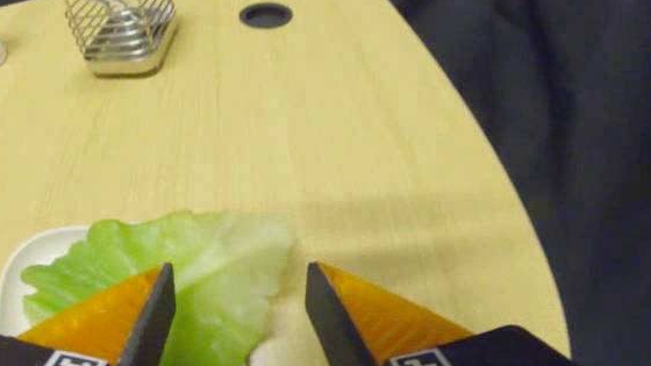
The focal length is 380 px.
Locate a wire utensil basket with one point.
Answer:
(121, 12)

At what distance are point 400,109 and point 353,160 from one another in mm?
66

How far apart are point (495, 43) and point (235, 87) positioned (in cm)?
56.1

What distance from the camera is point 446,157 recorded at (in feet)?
0.794

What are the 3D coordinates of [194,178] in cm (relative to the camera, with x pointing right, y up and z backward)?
(-7.9, 0.2, -21.9)

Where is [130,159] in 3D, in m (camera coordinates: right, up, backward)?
(-0.127, 0.014, -0.223)

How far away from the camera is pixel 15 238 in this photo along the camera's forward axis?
174mm

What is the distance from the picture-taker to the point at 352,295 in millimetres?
126

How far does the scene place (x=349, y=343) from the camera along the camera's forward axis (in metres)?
0.099

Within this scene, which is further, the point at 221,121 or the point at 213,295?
the point at 221,121

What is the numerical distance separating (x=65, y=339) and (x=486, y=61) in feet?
2.482

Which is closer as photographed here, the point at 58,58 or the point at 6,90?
the point at 6,90

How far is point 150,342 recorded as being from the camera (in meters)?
0.101

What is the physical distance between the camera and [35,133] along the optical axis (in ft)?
0.744

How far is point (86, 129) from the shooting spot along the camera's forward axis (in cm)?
23.5

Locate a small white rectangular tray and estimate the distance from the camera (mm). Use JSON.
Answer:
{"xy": [13, 292], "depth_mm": 148}

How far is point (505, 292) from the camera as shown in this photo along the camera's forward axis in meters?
0.184

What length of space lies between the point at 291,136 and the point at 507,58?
1.774 feet
